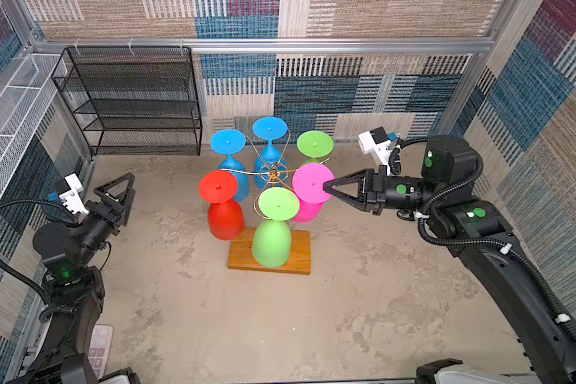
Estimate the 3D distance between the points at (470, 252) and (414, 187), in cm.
12.8
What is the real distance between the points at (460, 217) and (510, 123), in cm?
57.5
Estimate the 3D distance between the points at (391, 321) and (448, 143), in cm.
50.5
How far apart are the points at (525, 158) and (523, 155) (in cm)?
1.4
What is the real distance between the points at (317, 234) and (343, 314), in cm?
22.3
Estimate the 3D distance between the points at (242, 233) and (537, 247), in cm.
68.2
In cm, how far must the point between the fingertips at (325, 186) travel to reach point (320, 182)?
1.2
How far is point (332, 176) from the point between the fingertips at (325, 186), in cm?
2.2
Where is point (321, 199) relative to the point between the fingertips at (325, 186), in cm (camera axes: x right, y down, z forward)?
-0.9, 2.3, -0.9
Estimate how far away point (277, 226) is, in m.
0.701
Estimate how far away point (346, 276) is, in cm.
93.8
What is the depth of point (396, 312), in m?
0.878
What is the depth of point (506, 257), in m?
0.471
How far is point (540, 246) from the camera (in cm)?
83.5
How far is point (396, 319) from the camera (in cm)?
86.9
